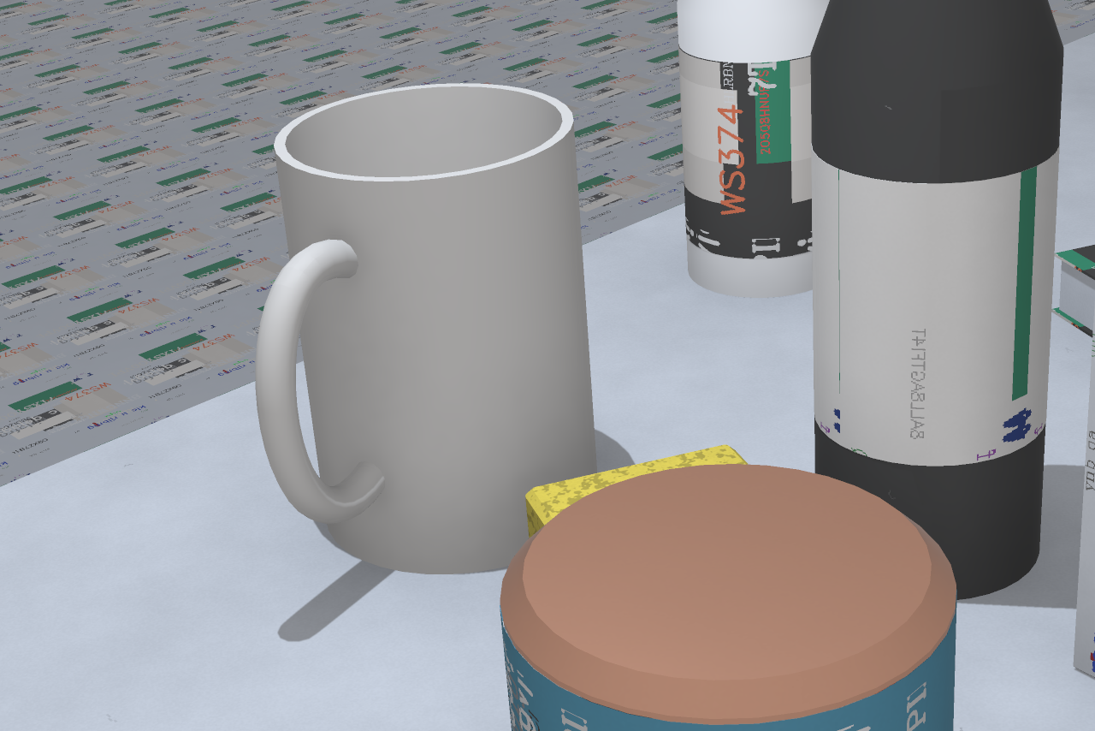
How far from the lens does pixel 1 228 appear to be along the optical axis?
2.885m

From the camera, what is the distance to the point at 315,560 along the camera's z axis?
531mm

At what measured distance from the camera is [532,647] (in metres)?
0.295

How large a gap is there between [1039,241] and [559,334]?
0.419 ft

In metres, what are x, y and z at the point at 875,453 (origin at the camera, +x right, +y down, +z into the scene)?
(0.083, 0.022, 0.478)

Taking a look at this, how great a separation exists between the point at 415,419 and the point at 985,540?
5.93 inches

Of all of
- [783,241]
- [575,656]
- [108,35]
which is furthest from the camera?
[108,35]

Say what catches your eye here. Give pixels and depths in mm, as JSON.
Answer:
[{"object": "mug", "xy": [429, 322], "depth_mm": 487}]

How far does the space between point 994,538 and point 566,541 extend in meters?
0.202

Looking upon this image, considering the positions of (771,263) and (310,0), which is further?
(310,0)

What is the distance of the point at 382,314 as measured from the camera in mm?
488

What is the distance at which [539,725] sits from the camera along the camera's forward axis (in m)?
0.297

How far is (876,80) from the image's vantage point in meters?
0.437

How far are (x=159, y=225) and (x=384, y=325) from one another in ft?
7.973

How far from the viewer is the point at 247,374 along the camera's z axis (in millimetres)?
2352

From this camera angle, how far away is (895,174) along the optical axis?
444 mm

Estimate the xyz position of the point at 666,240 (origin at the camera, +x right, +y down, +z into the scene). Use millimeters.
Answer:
(46, -48, 727)

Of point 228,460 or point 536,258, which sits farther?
point 228,460
